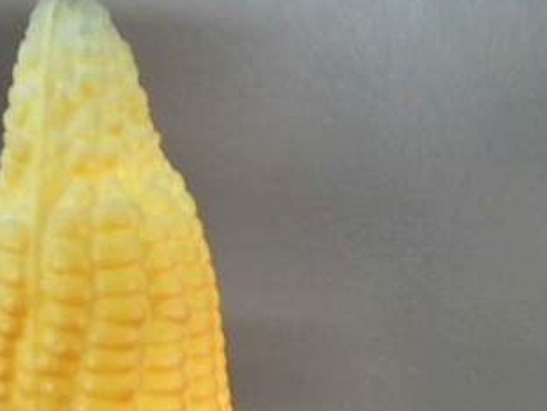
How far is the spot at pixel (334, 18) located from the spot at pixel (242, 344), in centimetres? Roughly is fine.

~10 centimetres

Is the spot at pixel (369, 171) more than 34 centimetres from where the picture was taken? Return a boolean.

false

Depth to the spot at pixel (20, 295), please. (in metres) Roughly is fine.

~0.11 metres

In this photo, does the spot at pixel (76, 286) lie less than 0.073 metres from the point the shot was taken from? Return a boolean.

false

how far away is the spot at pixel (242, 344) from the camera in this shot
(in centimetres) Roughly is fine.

~21 centimetres

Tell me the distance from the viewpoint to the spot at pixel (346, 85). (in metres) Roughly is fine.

~0.19 metres

